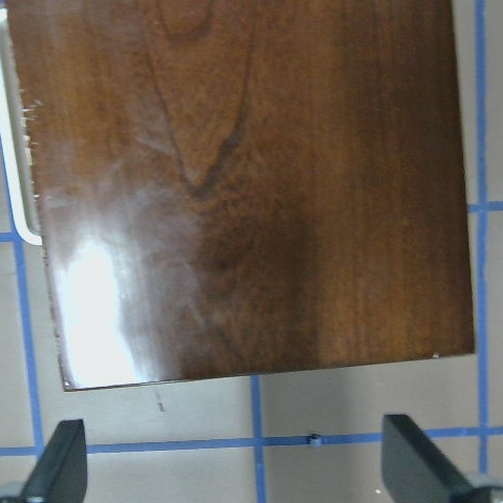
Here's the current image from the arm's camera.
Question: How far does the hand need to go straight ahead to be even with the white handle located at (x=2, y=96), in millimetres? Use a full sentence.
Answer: Along the gripper's pointing direction, the white handle located at (x=2, y=96) lies ahead of the fingertips by 209 millimetres.

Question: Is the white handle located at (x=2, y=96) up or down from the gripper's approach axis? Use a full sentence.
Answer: In the gripper frame, pointing straight at the white handle located at (x=2, y=96) requires the gripper to move up.

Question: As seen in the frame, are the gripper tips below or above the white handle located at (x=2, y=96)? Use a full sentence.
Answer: The gripper tips appear below the white handle located at (x=2, y=96) in the frame.

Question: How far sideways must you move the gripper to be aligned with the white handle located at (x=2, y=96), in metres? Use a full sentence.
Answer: Measured sideways from the fingers, the position of the white handle located at (x=2, y=96) is 0.152 metres to the left.

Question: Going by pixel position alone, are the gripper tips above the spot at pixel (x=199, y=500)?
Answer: Yes.

